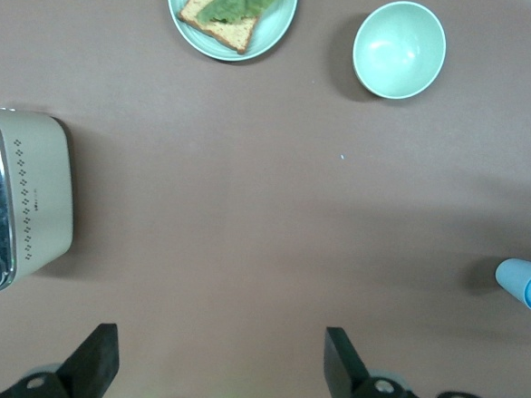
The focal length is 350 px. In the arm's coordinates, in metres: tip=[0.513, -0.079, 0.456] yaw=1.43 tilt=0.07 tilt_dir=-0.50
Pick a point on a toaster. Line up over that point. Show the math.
Toaster: pixel (10, 155)
Where the gripper would land: (244, 207)
Gap right in the image ≈ -0.298 m
Gap up in the image ≈ 0.097 m
Image right, in the arm's axes = (cos(yaw), sin(yaw)) = (cos(1.43), sin(1.43)) = (0.140, 0.990)
Image up, in the arm's axes = (-sin(yaw), cos(yaw)) = (-0.990, 0.140)
Move = gap right × image right + gap up × image up = -0.298 × (0.140, 0.990) + 0.097 × (-0.990, 0.140) = (-0.138, -0.281) m
Target = tip + move = (0.513, -0.079) + (-0.138, -0.281) = (0.375, -0.360) m
Length of the move = √((-0.138)² + (-0.281)²) = 0.313 m
Lined up before moving (within 0.02 m)? 0.313 ≥ 0.02, so no
